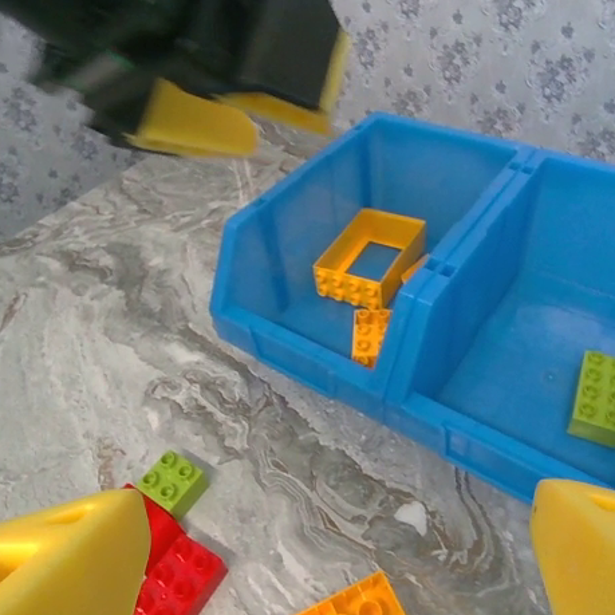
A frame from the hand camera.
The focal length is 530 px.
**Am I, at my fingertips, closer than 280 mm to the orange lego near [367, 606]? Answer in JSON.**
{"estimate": true}

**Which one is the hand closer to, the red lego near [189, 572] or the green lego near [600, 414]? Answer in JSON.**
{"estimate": "red lego"}

